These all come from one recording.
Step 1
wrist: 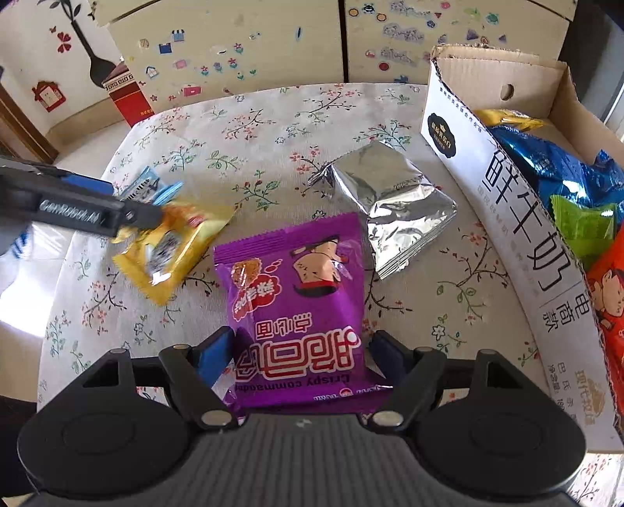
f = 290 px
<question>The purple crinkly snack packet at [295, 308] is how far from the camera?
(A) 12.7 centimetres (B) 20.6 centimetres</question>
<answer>A</answer>
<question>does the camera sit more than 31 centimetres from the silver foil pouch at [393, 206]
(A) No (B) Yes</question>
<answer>A</answer>
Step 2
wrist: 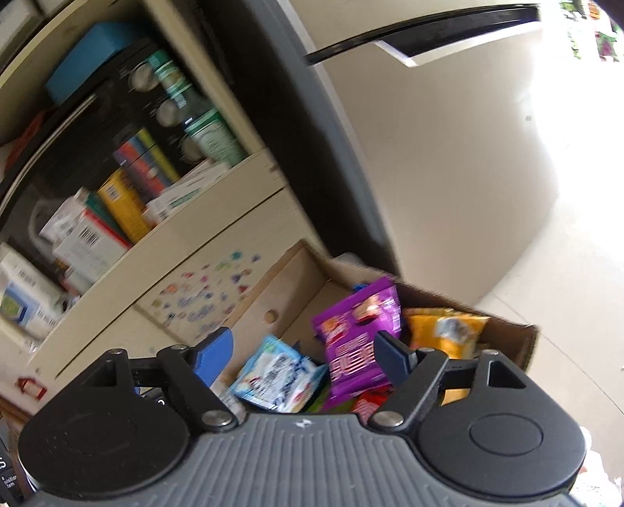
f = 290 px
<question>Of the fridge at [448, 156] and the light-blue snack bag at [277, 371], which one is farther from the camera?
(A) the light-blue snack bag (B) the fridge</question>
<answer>B</answer>
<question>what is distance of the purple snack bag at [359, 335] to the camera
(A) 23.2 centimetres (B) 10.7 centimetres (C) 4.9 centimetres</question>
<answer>A</answer>
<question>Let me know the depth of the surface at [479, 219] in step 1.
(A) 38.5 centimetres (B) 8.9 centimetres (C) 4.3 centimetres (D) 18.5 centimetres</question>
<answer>D</answer>
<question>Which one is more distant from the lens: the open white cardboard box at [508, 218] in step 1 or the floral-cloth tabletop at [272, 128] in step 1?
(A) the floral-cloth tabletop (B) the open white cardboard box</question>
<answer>A</answer>
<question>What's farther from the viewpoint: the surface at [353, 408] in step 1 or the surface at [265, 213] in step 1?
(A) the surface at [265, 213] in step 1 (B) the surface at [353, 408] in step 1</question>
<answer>A</answer>
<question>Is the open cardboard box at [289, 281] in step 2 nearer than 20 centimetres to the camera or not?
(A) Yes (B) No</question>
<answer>B</answer>
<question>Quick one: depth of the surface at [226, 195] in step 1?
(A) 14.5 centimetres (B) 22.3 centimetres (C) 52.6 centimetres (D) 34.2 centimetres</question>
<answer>B</answer>
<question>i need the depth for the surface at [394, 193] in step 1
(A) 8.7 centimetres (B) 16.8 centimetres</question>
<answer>B</answer>
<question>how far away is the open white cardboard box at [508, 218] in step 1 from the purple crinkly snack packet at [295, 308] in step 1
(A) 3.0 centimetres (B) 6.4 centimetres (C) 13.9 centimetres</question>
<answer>C</answer>
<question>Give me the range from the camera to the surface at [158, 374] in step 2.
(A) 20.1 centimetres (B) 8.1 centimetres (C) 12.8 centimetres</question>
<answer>B</answer>
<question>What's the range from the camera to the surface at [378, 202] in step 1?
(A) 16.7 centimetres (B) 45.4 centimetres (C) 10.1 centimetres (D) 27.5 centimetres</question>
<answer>A</answer>
